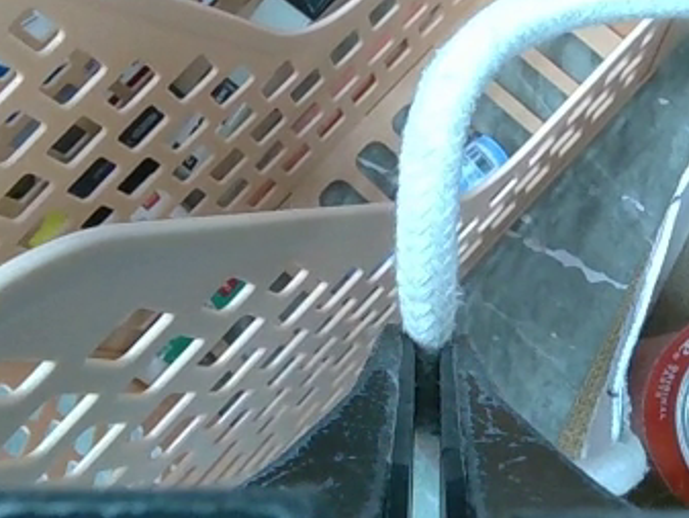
point (x=581, y=15) z distance from camera:
5.2 in
point (x=640, y=33) depth from viewpoint:
10.5 in
point (x=166, y=443) z distance from camera:
7.2 in
range delta point (x=25, y=95) minus point (x=180, y=295):
2.6 in
point-to-point distance point (x=640, y=33)–point (x=166, y=443):
8.0 in
point (x=434, y=109) depth:
4.9 in
